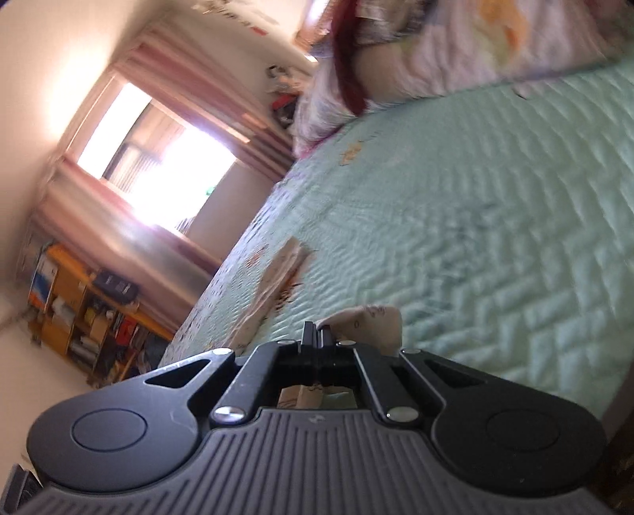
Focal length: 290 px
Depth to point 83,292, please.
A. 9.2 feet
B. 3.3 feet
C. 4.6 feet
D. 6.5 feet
D.
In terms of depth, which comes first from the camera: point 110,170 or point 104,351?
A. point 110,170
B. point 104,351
B.
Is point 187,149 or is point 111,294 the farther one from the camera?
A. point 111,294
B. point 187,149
B.
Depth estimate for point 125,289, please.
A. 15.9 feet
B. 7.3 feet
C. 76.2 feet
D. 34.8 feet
B.
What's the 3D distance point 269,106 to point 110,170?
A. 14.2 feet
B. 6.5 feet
B.
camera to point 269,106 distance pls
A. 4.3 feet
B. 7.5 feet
B.
